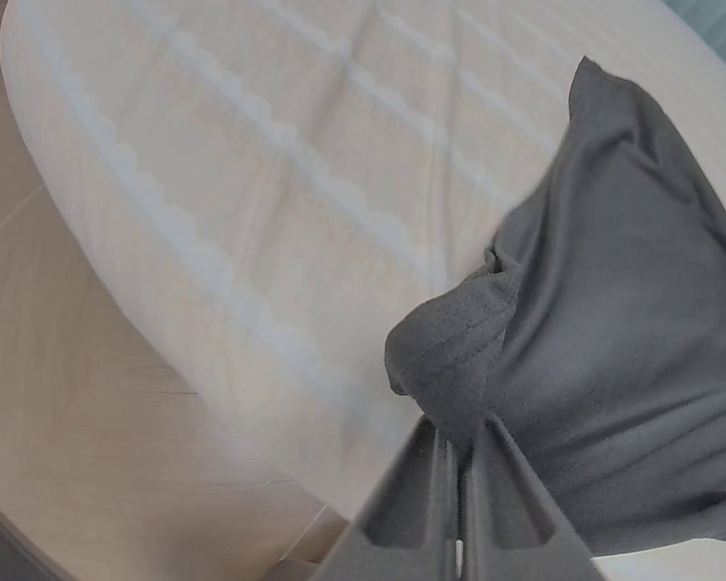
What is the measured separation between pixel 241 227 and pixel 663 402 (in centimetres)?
27.1

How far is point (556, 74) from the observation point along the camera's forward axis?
250 millimetres

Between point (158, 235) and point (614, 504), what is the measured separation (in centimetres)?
27.6

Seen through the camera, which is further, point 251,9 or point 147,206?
point 251,9

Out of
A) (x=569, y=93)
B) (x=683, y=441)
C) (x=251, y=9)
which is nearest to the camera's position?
(x=683, y=441)

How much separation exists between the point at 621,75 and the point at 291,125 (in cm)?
39.4

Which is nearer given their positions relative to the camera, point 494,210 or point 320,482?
point 320,482

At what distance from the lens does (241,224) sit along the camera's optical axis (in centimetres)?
16.8

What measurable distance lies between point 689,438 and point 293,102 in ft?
1.101

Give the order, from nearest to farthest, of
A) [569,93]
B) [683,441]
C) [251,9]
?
[683,441] < [251,9] < [569,93]

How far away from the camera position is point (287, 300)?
16.2 cm

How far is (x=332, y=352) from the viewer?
159 mm

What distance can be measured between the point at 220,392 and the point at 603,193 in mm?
274

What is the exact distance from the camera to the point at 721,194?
0.252 m

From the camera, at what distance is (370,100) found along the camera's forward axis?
0.661ft

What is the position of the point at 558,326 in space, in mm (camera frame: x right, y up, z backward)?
(106, -23, -168)

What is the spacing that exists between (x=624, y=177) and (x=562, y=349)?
0.173m

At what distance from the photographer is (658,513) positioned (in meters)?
0.136

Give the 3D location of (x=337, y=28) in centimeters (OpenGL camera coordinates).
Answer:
(-2.9, 19.3, -21.6)

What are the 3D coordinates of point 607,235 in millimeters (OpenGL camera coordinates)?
(166, 34, -193)

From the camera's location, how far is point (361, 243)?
0.174 m

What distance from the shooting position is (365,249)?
0.174 m

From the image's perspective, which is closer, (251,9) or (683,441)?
(683,441)
